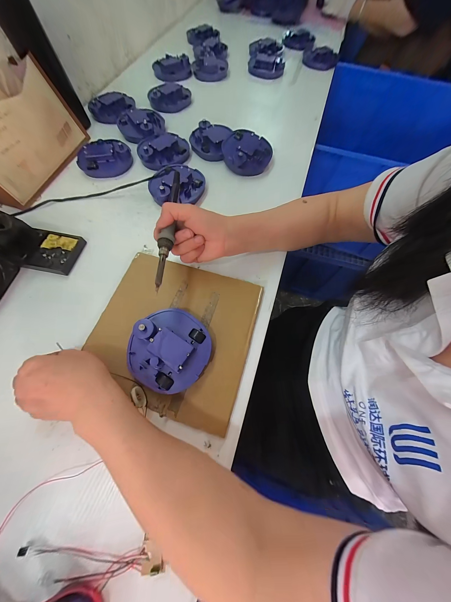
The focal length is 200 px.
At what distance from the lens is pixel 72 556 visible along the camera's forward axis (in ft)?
0.684

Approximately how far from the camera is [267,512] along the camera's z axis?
16.7 centimetres

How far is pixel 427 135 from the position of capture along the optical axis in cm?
79.5

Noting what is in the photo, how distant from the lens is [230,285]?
32.7 centimetres

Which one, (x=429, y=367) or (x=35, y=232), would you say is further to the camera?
(x=35, y=232)

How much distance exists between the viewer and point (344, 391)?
23.7 centimetres

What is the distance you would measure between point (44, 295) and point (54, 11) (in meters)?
0.609

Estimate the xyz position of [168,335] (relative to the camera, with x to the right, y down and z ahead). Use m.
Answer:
(-0.078, 0.047, 0.271)

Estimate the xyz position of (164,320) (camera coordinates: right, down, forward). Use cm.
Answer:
(-8.6, 2.8, 28.1)

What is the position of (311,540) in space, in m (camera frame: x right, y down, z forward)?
(0.063, 0.174, 0.145)

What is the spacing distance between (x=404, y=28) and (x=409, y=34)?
3.1 centimetres

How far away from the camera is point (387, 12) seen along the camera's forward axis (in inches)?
26.21

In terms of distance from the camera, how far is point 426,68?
75.6 centimetres

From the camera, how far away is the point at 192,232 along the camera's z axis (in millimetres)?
279

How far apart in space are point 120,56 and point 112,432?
2.913 ft

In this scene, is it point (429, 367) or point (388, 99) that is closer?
point (429, 367)

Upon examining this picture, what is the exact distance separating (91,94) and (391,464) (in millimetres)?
922

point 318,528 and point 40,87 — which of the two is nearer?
point 318,528

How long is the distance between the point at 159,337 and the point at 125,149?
1.356ft

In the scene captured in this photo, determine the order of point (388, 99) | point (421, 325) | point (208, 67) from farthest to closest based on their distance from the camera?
point (388, 99)
point (208, 67)
point (421, 325)

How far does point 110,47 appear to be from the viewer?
20.10 inches

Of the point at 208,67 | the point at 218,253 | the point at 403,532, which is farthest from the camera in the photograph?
the point at 208,67

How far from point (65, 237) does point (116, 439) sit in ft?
1.108
